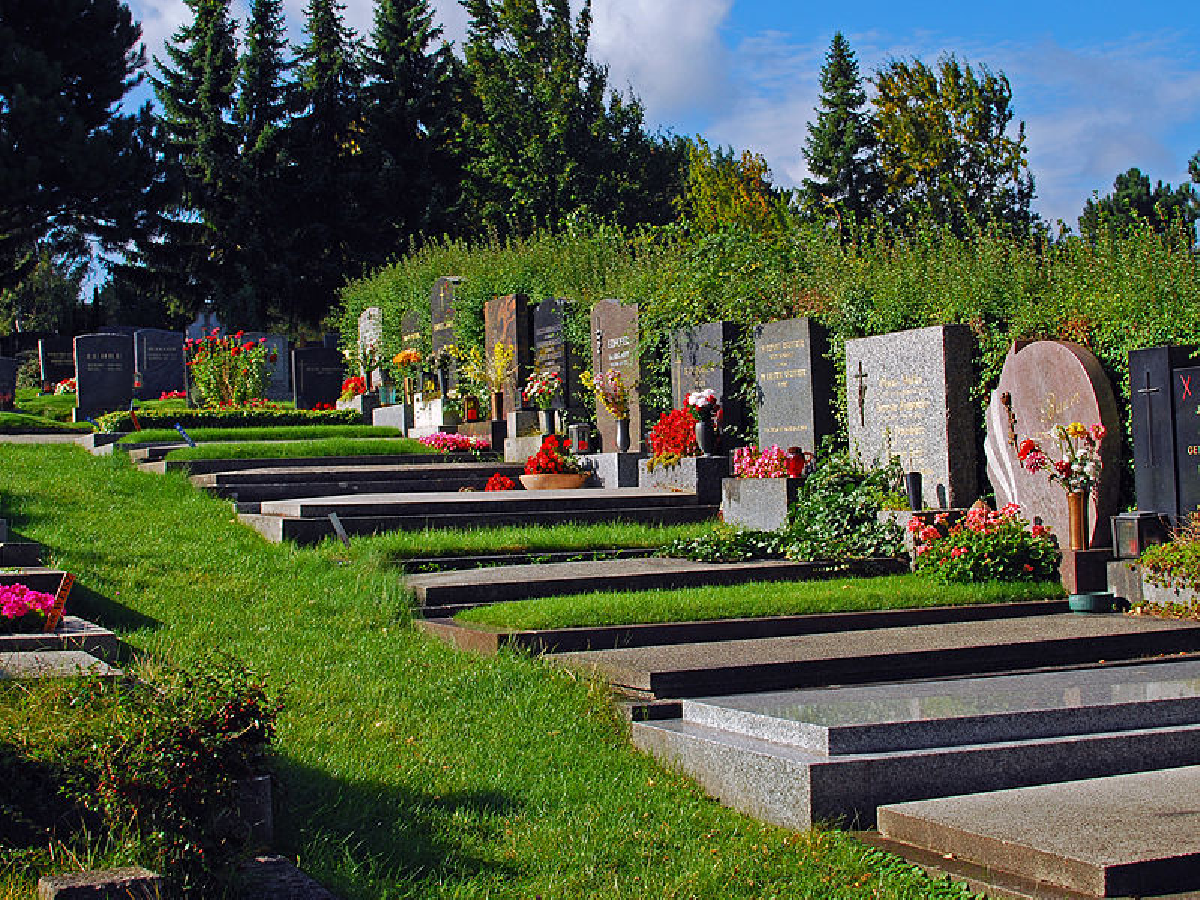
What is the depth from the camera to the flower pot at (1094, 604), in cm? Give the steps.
Opposite edges: (1068, 604), (1115, 602)
Real span across the view ≈ 34.4 cm
Span in pixels = √((1115 - 1068)² + (604 - 602)²) = 47 px
Focal length ≈ 1270 px
Distance from the camera = focal length × real span / span in pixels = 1270 × 34.4 / 47 = 929.5 cm
